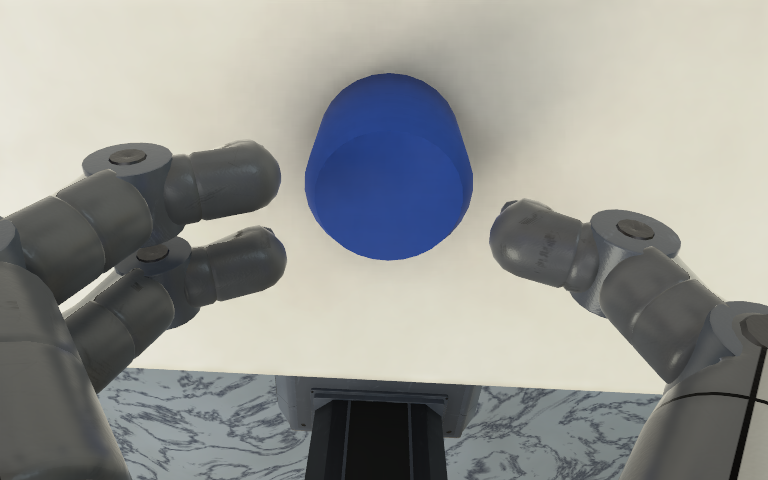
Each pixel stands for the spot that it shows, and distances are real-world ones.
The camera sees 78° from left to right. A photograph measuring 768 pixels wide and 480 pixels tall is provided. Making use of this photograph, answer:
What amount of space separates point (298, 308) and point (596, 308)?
0.480 feet

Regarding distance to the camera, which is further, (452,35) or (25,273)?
(452,35)

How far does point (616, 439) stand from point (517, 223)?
172.7 centimetres

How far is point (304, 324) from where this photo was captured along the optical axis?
0.228m

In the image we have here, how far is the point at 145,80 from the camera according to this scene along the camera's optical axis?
16.3cm

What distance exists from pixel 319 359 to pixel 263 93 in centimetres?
13.6

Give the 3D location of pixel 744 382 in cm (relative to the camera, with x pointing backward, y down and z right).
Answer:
(-6.7, 2.0, 5.1)

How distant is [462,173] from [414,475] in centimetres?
86.6

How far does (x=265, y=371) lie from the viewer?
24.9cm

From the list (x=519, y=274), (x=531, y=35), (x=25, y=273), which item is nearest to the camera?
(x=25, y=273)

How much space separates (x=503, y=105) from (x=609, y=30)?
0.129ft

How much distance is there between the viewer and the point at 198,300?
10.9 centimetres

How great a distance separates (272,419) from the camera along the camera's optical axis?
4.917 ft

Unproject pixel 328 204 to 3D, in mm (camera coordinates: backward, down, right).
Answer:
(-142, -11, -17)

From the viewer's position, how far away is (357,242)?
149mm

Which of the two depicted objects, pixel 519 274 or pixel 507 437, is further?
pixel 507 437

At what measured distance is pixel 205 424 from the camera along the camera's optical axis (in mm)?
1518

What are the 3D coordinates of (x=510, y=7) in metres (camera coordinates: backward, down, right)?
(-0.149, -0.073, 0.040)

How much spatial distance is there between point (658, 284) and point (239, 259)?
88mm

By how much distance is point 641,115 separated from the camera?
0.552 feet

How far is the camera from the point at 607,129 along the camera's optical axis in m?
0.171

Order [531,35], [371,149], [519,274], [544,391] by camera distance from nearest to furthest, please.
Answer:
[519,274] < [371,149] < [531,35] < [544,391]
